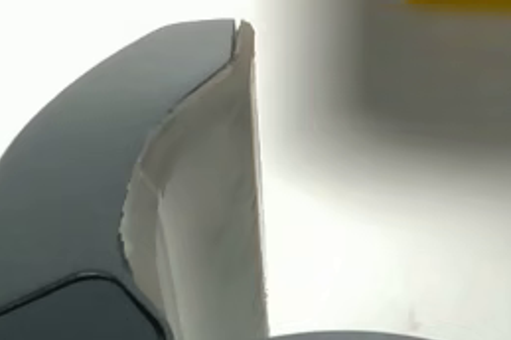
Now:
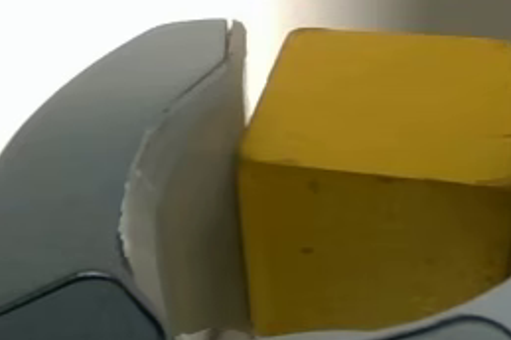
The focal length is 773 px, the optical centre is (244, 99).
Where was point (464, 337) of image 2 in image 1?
on the gripper
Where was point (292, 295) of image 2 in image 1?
out of view
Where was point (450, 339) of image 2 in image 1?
on the gripper
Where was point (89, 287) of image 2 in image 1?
on the gripper
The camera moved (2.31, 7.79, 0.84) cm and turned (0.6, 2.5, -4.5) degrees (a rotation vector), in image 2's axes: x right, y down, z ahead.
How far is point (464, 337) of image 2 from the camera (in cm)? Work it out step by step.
In image 1: it moves with the camera, so can't triangulate
Estimated depth ≈ 6.1 cm
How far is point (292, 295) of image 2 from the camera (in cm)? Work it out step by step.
In image 1: out of view, so can't triangulate
Estimated depth ≈ 12.0 cm
